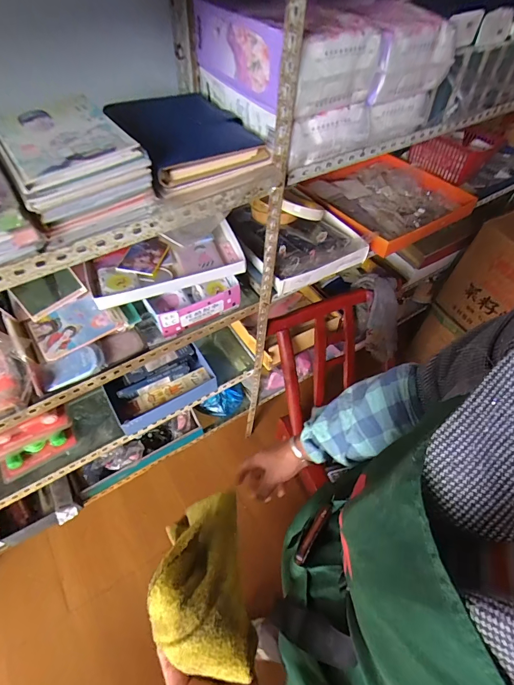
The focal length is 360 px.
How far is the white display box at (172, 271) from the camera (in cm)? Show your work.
Opposite edges: (92, 291), (240, 244)
True size ≈ 31.8 cm
Size in pixels = sqrt((240 - 92)^2 + (291 - 244)^2) = 155 px
Depth = focal length * true size / size in pixels = 360 * 31.8 / 155 = 73.9 cm
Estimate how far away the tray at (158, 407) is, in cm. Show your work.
Opposite edges: (114, 411), (209, 365)
True size ≈ 26.7 cm
Size in pixels = sqrt((209 - 114)^2 + (411 - 365)^2) = 106 px
Depth = focal length * true size / size in pixels = 360 * 26.7 / 106 = 90.7 cm
